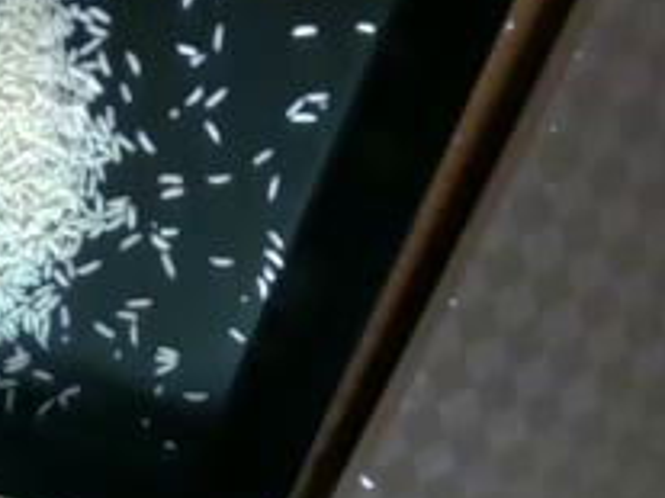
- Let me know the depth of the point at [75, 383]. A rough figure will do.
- 11 inches
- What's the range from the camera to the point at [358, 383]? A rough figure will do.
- 13 inches
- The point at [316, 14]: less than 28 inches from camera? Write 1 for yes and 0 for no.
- 1
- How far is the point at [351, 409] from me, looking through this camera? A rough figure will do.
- 13 inches
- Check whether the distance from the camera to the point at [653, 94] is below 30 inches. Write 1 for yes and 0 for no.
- 1
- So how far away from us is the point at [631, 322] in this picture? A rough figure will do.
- 14 inches
